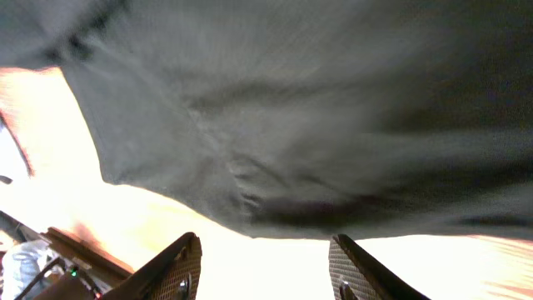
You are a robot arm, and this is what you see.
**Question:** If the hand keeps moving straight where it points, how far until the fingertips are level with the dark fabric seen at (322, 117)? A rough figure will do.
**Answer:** 0.06 meters

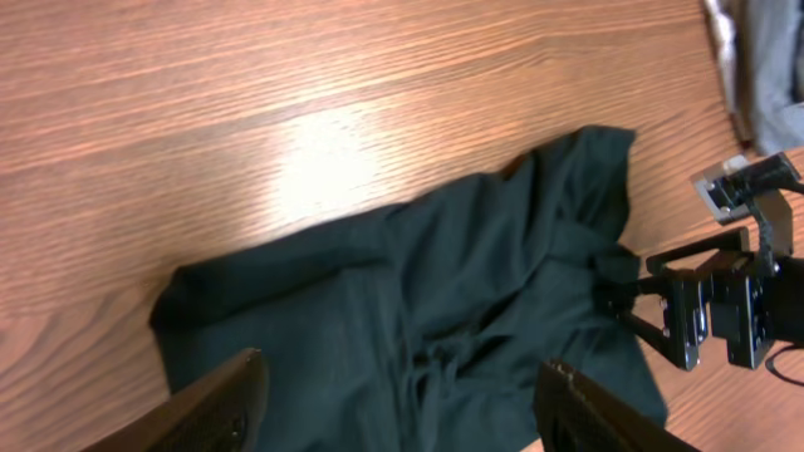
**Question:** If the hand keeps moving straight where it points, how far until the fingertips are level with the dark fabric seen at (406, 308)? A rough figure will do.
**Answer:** 0.19 meters

